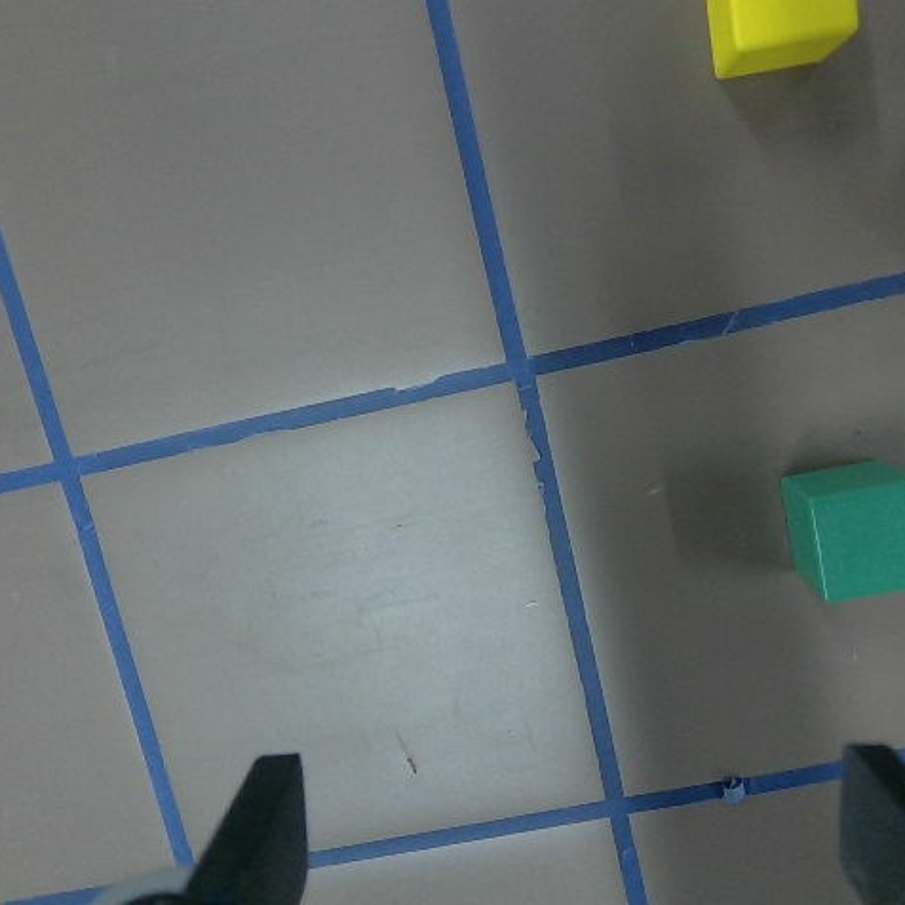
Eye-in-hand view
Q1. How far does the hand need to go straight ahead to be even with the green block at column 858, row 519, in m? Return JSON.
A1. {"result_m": 0.229}

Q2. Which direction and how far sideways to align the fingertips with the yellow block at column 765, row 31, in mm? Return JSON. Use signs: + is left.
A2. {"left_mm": -93}

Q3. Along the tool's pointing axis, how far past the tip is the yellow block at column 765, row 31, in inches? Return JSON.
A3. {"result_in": 8.6}

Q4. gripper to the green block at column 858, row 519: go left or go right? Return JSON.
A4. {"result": "right"}

